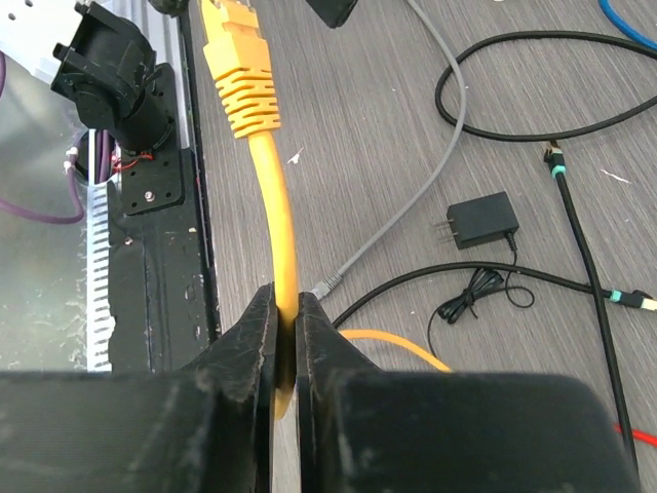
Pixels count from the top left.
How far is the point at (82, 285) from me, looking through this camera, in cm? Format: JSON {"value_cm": 44.5}
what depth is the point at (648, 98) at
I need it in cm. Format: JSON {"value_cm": 42.8}
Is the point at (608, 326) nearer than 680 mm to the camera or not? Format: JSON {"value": true}
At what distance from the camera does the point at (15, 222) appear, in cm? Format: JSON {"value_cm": 49.0}
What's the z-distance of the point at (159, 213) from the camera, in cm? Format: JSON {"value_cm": 46.2}
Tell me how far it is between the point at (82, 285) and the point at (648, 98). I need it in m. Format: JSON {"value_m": 0.579}
